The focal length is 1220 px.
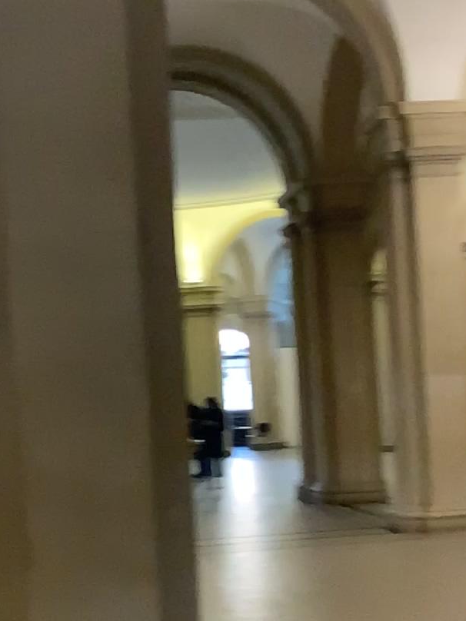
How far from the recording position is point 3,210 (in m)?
4.84

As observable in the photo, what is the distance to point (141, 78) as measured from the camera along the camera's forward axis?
493 centimetres

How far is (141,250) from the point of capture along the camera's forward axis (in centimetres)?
485

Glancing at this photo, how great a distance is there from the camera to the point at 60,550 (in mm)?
4795

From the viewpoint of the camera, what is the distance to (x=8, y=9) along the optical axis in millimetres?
4948

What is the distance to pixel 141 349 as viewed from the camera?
4.83m

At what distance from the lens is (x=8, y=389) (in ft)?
15.8

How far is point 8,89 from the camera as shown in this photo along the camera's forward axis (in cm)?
490

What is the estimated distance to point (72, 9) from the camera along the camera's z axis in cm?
496
